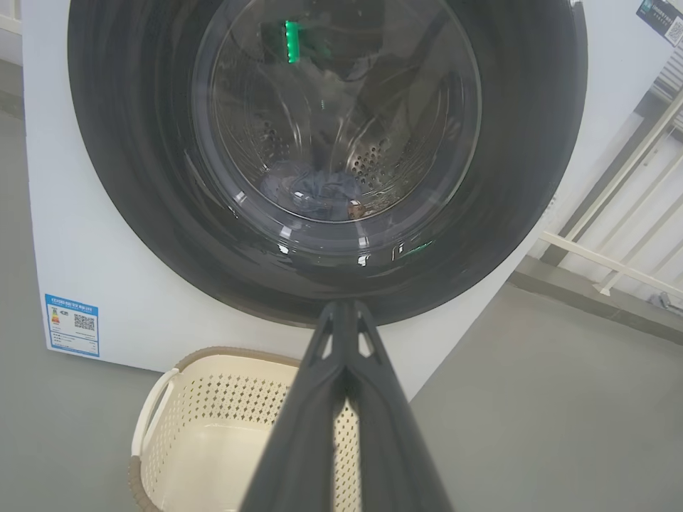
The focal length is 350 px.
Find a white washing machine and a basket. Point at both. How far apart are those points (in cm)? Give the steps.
White washing machine: at (300, 151), depth ~ 39.1 cm
Basket: at (199, 441), depth ~ 50.6 cm
Gap in the image plane ~ 42.2 cm
Depth gap = 50.6 - 39.1 = 11.5 cm
Total distance = sqrt(gap in the image plane**2 + depth gap**2) = sqrt(42.2**2 + 11.5**2) = 43.7 cm
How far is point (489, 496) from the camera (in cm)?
61.5
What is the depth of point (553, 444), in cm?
79.1
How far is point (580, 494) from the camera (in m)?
0.698
